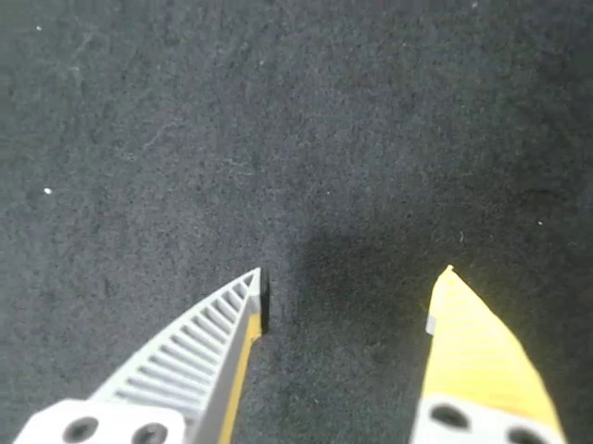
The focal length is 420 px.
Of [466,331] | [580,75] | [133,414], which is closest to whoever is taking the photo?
[133,414]

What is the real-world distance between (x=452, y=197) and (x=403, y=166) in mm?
19

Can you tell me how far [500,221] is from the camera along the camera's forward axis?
0.459 feet

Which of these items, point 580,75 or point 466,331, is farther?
point 580,75

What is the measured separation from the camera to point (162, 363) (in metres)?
0.090

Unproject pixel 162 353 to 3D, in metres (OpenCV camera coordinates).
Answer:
(-0.027, 0.030, 0.092)

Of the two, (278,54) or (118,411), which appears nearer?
(118,411)

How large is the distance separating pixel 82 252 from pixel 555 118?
166 mm

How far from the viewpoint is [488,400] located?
0.079m

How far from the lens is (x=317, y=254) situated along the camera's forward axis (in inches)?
5.69

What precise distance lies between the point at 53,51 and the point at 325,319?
132 millimetres

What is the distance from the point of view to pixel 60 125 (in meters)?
0.147

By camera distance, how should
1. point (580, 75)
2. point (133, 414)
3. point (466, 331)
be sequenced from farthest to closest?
1. point (580, 75)
2. point (466, 331)
3. point (133, 414)

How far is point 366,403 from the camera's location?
14.8 centimetres

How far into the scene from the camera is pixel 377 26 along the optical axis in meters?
0.138

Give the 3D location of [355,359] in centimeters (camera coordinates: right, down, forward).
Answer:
(2.4, 4.9, 14.7)

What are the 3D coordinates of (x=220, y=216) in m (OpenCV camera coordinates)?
(-0.023, 0.000, 0.146)

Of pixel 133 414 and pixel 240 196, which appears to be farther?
pixel 240 196

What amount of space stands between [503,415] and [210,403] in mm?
52

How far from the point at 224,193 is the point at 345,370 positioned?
7.4cm

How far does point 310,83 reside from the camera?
0.140 meters

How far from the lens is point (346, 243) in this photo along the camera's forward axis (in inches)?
5.66
